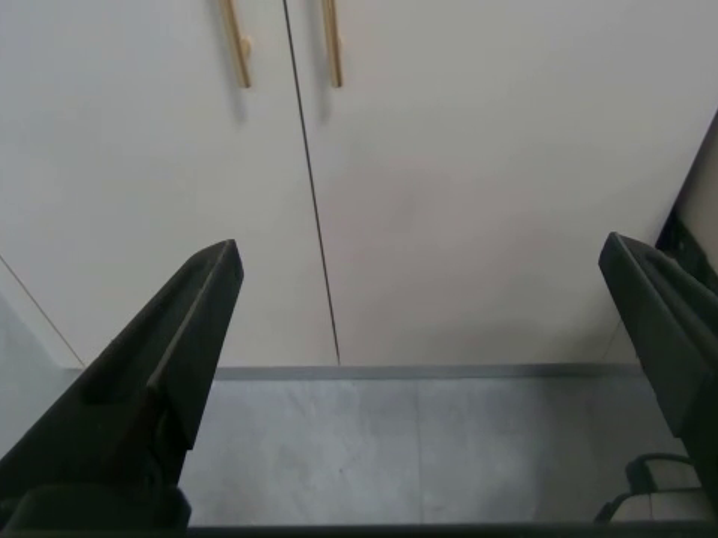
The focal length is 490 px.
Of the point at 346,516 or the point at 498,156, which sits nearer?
the point at 498,156

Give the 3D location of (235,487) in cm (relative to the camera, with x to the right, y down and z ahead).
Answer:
(-17.3, 30.8, 68.6)

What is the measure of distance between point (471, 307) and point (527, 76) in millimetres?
300

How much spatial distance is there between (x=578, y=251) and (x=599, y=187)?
90 mm

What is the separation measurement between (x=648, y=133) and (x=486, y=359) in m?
0.372

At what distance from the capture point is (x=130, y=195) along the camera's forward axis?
0.517 metres

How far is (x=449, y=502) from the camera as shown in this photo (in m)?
0.655

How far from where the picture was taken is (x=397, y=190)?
19.79 inches

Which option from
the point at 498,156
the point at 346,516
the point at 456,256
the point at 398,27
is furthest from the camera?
the point at 346,516

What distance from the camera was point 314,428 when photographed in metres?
0.739

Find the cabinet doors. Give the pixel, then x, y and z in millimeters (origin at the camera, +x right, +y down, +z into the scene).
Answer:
[509, 151], at (146, -115, 467)

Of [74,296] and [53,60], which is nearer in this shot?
[53,60]

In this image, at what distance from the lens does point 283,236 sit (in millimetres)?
550

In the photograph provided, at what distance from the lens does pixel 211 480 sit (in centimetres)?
69.3

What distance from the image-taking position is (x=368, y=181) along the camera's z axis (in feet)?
1.630

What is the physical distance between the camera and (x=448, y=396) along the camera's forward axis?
0.767 m

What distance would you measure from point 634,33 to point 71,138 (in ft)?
1.686

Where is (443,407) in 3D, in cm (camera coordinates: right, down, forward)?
(13.2, 21.7, 75.5)
